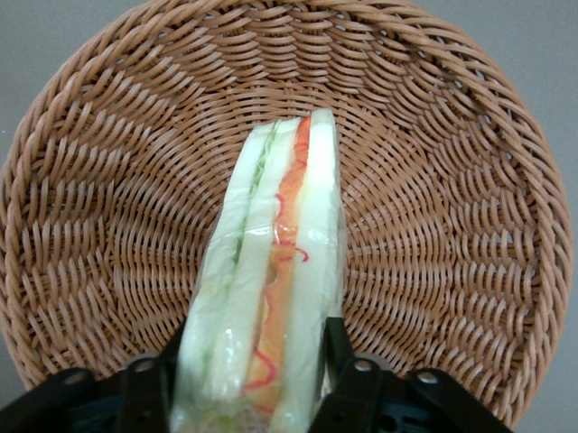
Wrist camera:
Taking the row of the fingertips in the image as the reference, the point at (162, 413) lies below it.
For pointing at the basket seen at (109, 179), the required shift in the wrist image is up.
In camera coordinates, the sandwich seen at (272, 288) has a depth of 13.8 centimeters.
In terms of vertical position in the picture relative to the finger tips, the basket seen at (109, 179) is further up.
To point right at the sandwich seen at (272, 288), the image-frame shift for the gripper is up.
